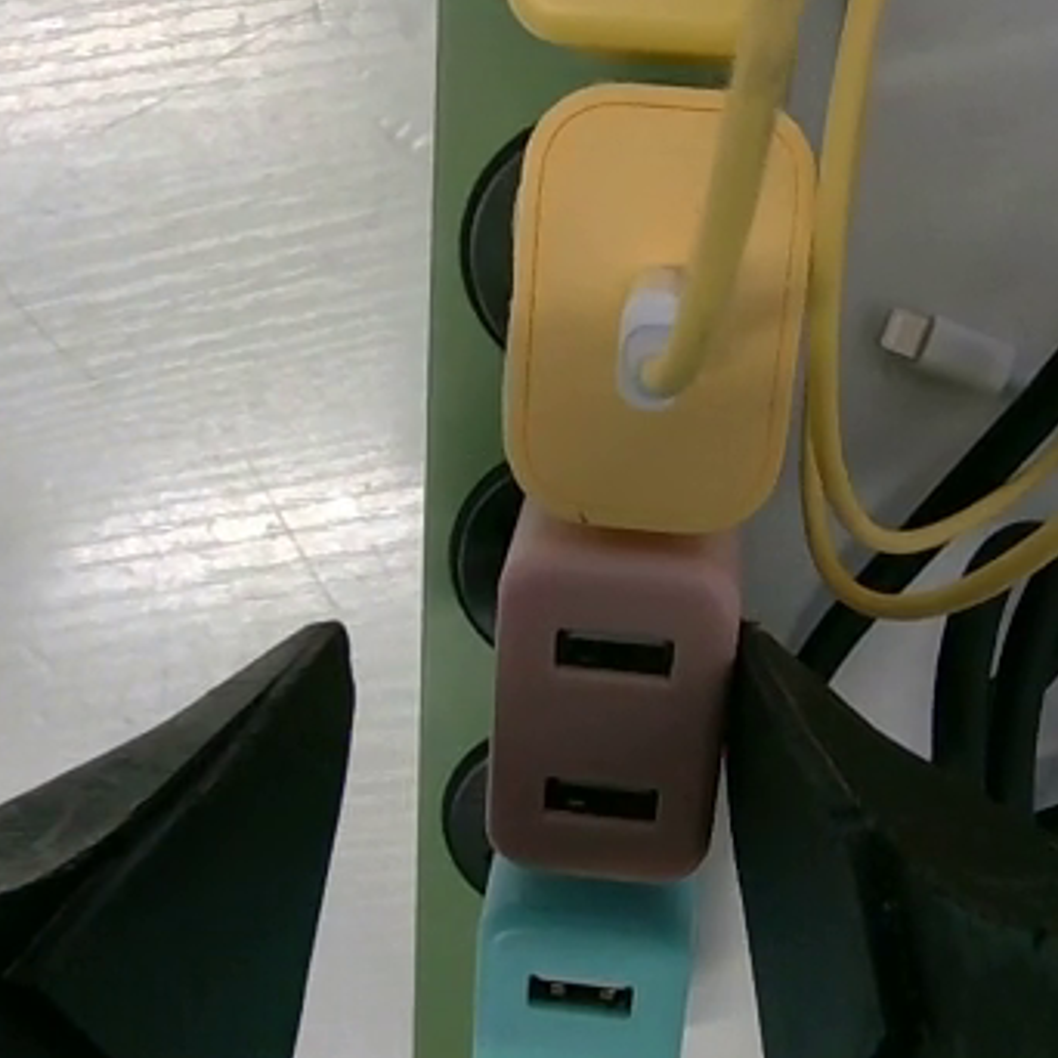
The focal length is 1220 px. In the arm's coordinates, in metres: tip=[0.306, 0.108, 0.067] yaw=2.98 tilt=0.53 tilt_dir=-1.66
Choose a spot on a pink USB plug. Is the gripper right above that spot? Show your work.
Pink USB plug: at (617, 620)
Going straight down, the gripper lands at: (532, 655)
Error right in the image ≈ 0.011 m
Error up in the image ≈ 0.011 m
Image right, in the arm's axes = (cos(yaw), sin(yaw)) = (cos(2.98), sin(2.98)) = (-0.987, 0.161)
Image up, in the arm's axes = (-sin(yaw), cos(yaw)) = (-0.161, -0.987)
Move = error right · image right + error up · image up = 0.011 · (-0.987, 0.161) + 0.011 · (-0.161, -0.987) = (-0.013, -0.009) m
Goal = tip + move = (0.306, 0.108) + (-0.013, -0.009) = (0.293, 0.099) m
Length of the move = √((-0.013)² + (-0.009)²) = 0.016 m
Lined up (within 0.02 m)? 0.016 < 0.02, so yes
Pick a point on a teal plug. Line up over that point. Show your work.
Teal plug: at (589, 960)
Going straight down, the gripper lands at: (532, 655)
Error right in the image ≈ 0.008 m
Error up in the image ≈ -0.032 m
Image right, in the arm's axes = (cos(yaw), sin(yaw)) = (cos(2.98), sin(2.98)) = (-0.987, 0.161)
Image up, in the arm's axes = (-sin(yaw), cos(yaw)) = (-0.161, -0.987)
Move = error right · image right + error up · image up = 0.008 · (-0.987, 0.161) + (-0.032) · (-0.161, -0.987) = (-0.003, 0.033) m
Goal = tip + move = (0.306, 0.108) + (-0.003, 0.033) = (0.303, 0.141) m
Length of the move = √((-0.003)² + 0.033²) = 0.033 m
Already lined up (within 0.02 m)? 0.033 ≥ 0.02, so no
